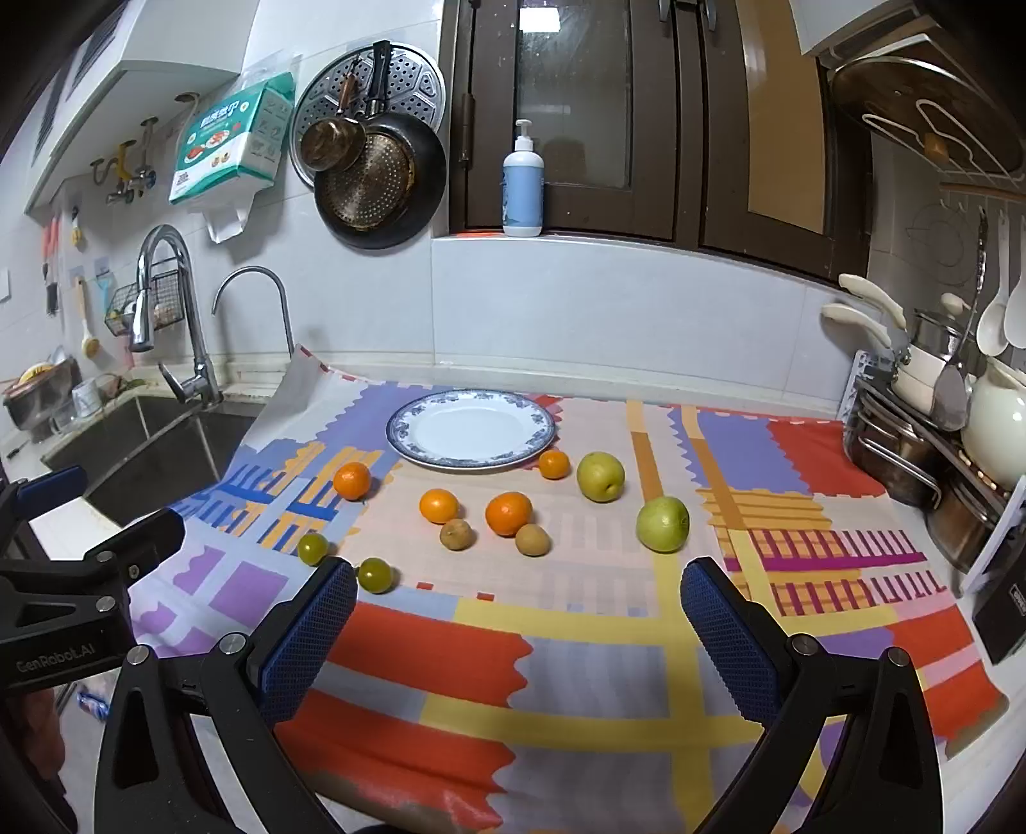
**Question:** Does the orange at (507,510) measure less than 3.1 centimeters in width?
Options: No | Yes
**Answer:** No

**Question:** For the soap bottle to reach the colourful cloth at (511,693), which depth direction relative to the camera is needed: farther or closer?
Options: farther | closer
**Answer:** closer

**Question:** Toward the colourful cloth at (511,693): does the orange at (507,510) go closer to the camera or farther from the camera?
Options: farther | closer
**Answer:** closer

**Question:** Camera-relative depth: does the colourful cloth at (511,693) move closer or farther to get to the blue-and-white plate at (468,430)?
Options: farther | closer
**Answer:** farther

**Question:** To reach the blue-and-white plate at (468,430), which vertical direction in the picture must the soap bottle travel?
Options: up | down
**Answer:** down

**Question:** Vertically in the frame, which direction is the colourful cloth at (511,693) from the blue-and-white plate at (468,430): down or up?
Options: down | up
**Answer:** down

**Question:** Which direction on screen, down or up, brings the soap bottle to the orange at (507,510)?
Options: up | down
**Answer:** down

